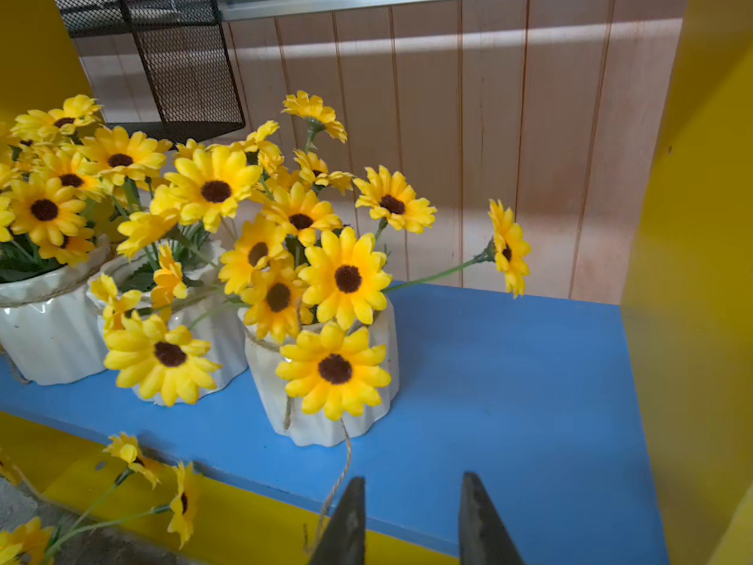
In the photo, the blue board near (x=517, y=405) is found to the right of the gripper.
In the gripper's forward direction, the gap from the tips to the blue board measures 13.1 centimeters.
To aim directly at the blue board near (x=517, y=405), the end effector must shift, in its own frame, down.
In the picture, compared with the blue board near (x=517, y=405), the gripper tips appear lower.
